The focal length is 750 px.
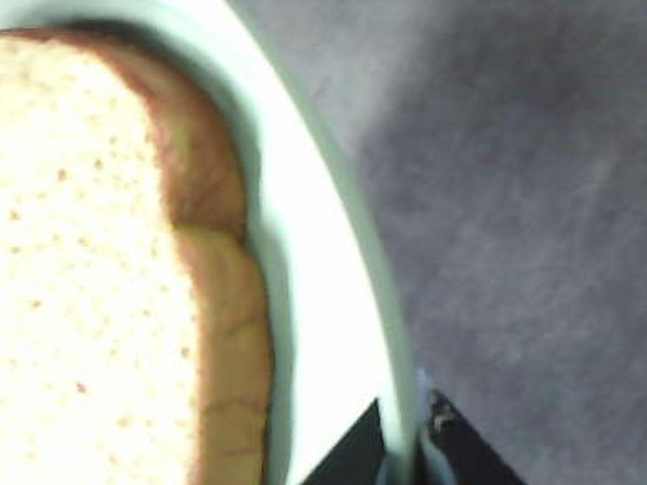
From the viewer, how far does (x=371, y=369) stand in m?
0.142

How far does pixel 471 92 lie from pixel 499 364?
0.356ft

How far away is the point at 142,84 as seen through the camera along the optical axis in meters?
0.159

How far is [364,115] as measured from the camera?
1.076ft

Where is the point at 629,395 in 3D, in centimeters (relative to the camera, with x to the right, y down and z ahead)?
(10.5, 5.3, 24.9)

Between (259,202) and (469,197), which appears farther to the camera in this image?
(469,197)

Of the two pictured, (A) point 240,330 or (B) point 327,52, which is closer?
(A) point 240,330

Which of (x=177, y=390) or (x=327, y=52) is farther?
(x=327, y=52)

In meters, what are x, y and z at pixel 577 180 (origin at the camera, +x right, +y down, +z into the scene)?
(0.092, -0.023, 0.266)

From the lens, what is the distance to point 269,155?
0.512 feet

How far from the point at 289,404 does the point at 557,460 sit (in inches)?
5.54

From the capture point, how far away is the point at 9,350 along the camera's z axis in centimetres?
18.9

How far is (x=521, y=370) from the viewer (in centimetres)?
27.2

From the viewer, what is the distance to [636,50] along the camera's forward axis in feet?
0.855

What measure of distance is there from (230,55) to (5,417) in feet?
0.345

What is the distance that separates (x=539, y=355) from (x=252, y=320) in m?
0.144

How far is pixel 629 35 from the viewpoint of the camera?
0.262 m

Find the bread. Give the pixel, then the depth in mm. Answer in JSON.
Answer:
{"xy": [64, 307], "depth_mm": 176}
